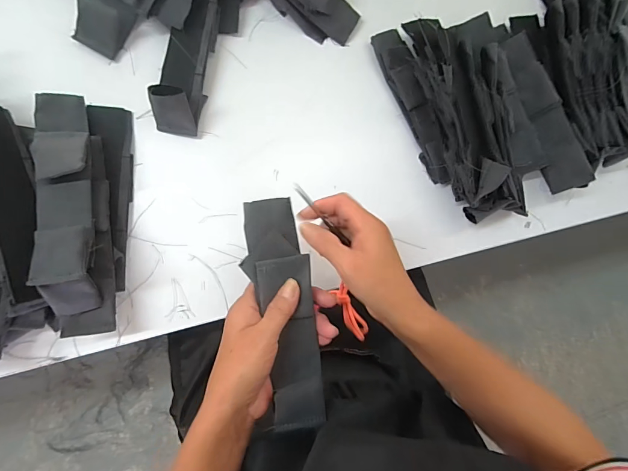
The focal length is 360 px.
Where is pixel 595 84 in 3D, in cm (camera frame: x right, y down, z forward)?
(33.8, -18.1, 43.6)

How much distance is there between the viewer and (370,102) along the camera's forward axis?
0.452 metres

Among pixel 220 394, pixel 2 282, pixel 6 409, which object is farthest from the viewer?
pixel 6 409

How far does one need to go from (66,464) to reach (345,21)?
140.6 centimetres

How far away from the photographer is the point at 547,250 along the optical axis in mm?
1331

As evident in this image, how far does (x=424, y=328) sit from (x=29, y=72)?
47.8cm

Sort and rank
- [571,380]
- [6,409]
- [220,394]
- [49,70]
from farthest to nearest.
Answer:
[571,380], [6,409], [49,70], [220,394]

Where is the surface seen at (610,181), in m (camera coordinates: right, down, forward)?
(0.403, -0.073, 0.495)

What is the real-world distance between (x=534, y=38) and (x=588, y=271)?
1.176m

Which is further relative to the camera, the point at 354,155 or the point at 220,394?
the point at 354,155

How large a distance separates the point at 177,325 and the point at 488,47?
1.515 feet

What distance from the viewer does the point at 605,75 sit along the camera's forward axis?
17.07 inches

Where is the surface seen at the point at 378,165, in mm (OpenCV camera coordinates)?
(80, -87, 451)

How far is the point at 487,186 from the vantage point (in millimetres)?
401

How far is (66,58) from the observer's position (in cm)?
39.8

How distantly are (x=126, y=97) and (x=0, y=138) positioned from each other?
4.89 inches

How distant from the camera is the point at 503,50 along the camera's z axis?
0.445 metres

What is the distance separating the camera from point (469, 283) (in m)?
1.293

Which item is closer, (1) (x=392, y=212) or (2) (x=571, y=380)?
(1) (x=392, y=212)

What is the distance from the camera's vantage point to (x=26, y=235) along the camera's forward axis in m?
0.339

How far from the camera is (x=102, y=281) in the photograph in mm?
350

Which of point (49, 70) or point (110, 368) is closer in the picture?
point (49, 70)

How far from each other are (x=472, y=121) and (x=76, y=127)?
0.426 metres
